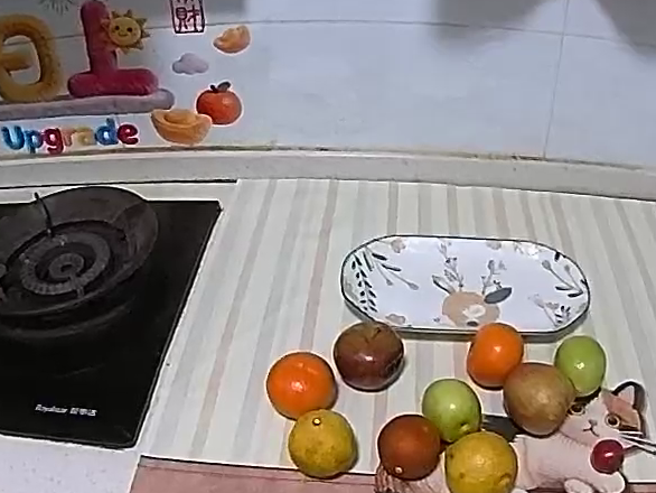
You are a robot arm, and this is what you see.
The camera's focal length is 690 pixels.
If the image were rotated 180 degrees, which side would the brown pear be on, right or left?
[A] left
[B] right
[A]
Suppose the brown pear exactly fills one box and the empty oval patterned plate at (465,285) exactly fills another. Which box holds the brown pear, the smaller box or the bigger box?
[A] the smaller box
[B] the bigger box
[A]
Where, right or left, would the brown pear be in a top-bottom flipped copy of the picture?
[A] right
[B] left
[A]
